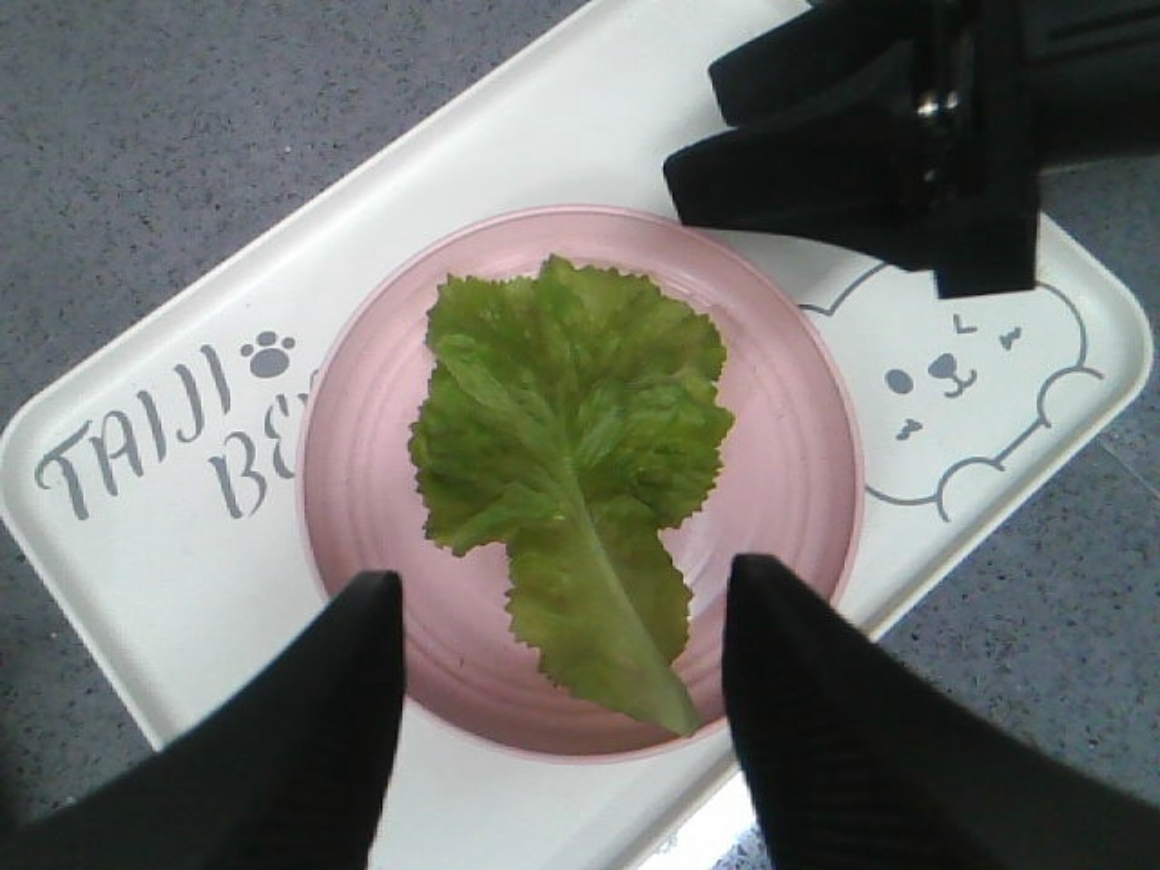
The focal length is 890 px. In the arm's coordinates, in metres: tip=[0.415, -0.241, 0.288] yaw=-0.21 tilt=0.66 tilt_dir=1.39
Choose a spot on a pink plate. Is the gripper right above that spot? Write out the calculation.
Pink plate: at (787, 497)
Going straight down, the gripper lands at: (555, 639)
Gap right in the image ≈ 0.087 m
Gap up in the image ≈ 0.052 m
Image right, in the arm's axes = (cos(yaw), sin(yaw)) = (cos(-0.21), sin(-0.21)) = (0.978, -0.208)
Image up, in the arm's axes = (-sin(yaw), cos(yaw)) = (0.208, 0.978)
Move = gap right × image right + gap up × image up = 0.087 × (0.978, -0.208) + 0.052 × (0.208, 0.978) = (0.096, 0.033) m
Target = tip + move = (0.415, -0.241) + (0.096, 0.033) = (0.511, -0.208) m
Length of the move = √(0.096² + 0.033²) = 0.102 m
Lined up (within 0.02 m)? 0.102 ≥ 0.02, so no
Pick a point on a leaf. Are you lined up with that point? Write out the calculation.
Leaf: at (570, 430)
Going straight down, the gripper lands at: (555, 639)
Gap right in the image ≈ 0.005 m
Gap up in the image ≈ 0.074 m
Image right, in the arm's axes = (cos(yaw), sin(yaw)) = (cos(-0.21), sin(-0.21)) = (0.978, -0.208)
Image up, in the arm's axes = (-sin(yaw), cos(yaw)) = (0.208, 0.978)
Move = gap right × image right + gap up × image up = 0.005 × (0.978, -0.208) + 0.074 × (0.208, 0.978) = (0.020, 0.071) m
Target = tip + move = (0.415, -0.241) + (0.020, 0.071) = (0.435, -0.170) m
Length of the move = √(0.020² + 0.071²) = 0.074 m
Lined up (within 0.02 m)? 0.074 ≥ 0.02, so no
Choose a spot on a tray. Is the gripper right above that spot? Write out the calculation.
Tray: at (147, 470)
Going straight down, the gripper lands at: (555, 639)
Gap right in the image ≈ -0.153 m
Gap up in the image ≈ 0.062 m
Image right, in the arm's axes = (cos(yaw), sin(yaw)) = (cos(-0.21), sin(-0.21)) = (0.978, -0.208)
Image up, in the arm's axes = (-sin(yaw), cos(yaw)) = (0.208, 0.978)
Move = gap right × image right + gap up × image up = -0.153 × (0.978, -0.208) + 0.062 × (0.208, 0.978) = (-0.137, 0.092) m
Target = tip + move = (0.415, -0.241) + (-0.137, 0.092) = (0.278, -0.149) m
Length of the move = √((-0.137)² + 0.092²) = 0.165 m
Lined up (within 0.02 m)? 0.165 ≥ 0.02, so no
